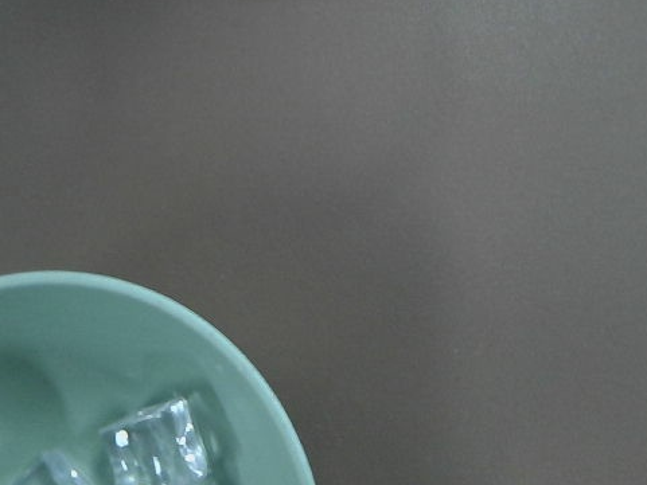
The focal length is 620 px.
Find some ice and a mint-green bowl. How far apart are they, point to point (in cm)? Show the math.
Ice: at (155, 448), depth ≈ 18.6 cm
Mint-green bowl: at (8, 368), depth ≈ 17.9 cm
Offset across the image ≈ 4.8 cm
Depth offset = 18.6 − 17.9 = 0.7 cm
Distance = √(offset across the image² + depth offset²) = √(4.8² + 0.7²) = 4.9 cm
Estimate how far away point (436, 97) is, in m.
0.20
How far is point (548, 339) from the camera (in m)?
0.19
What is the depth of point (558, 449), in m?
0.19
